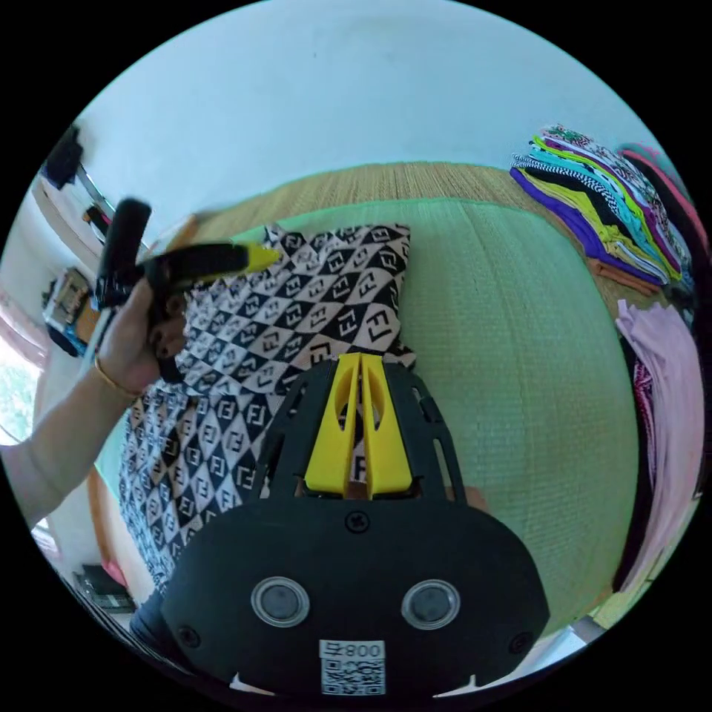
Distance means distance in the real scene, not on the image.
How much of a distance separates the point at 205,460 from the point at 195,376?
0.473 ft

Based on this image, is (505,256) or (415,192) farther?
(415,192)

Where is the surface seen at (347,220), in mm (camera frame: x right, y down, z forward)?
(-26, -307, 387)

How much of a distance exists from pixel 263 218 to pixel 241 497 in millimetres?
679

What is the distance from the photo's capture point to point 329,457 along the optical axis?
6.8 centimetres

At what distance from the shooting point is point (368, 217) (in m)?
0.376

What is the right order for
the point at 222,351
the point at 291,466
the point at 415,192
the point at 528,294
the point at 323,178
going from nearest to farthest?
1. the point at 291,466
2. the point at 528,294
3. the point at 222,351
4. the point at 415,192
5. the point at 323,178

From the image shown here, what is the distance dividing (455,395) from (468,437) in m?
0.048

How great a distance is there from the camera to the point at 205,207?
0.625 m

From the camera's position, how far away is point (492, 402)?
20.5 centimetres

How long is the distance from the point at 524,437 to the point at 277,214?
0.724 m

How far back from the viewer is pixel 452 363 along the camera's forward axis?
23.2 centimetres

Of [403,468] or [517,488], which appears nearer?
[403,468]

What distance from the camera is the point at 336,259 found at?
0.323m

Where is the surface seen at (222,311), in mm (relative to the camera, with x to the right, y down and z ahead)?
(-265, -101, 346)

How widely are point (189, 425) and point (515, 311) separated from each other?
1.731ft

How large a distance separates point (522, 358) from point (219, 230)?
920 mm

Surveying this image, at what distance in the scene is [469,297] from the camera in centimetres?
25.9

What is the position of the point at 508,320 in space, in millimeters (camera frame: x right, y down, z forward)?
(197, -58, 234)

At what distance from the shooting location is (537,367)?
203 mm

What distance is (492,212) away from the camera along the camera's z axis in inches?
12.67

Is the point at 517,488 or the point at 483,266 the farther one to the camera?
the point at 483,266

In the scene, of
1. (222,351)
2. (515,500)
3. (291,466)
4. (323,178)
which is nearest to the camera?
(291,466)
